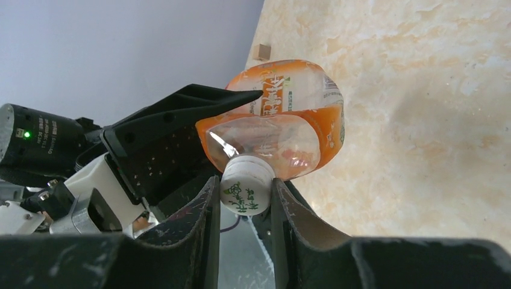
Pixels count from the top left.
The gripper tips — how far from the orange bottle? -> 4.2 centimeters
